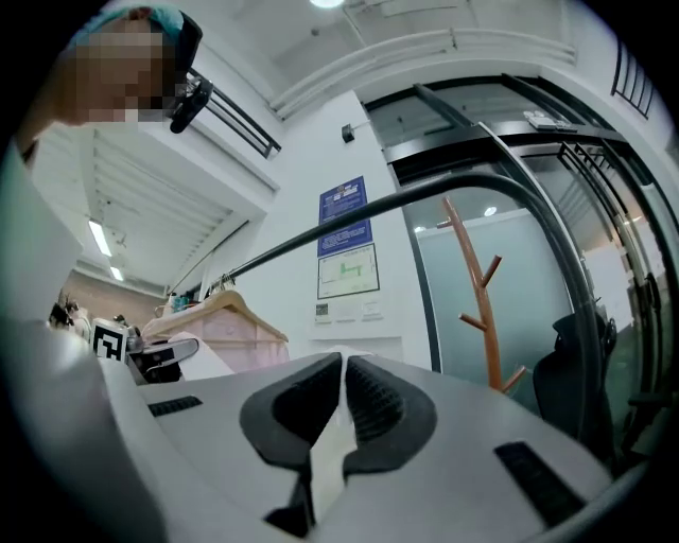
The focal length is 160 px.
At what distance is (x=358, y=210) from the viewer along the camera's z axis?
26.1cm

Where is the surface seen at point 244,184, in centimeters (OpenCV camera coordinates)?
(-83.4, -74.9, 111.0)

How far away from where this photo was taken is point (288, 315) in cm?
80.1

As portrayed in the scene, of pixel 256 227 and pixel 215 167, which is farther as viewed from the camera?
pixel 256 227

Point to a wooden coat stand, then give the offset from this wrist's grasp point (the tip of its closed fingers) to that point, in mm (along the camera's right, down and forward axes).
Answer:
(481, 301), offset (358, 19, 231)

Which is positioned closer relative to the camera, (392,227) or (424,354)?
(424,354)

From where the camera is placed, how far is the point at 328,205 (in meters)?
0.90

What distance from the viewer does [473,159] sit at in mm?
941

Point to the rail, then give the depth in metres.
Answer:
(424, 195), 0.216 metres

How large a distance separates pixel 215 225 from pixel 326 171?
1.67 m

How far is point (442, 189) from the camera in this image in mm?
205

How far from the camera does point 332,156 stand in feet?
3.54

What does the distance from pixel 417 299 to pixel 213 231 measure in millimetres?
2458

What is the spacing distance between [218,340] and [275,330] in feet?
0.66

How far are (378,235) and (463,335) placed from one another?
0.68m

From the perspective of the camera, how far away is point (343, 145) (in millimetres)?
1065

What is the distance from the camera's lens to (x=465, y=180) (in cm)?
18.5

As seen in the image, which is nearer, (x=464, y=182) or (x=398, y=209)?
(x=464, y=182)

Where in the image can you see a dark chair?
(578, 381)

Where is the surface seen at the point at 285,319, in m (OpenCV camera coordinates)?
(-0.309, 0.243, 0.801)
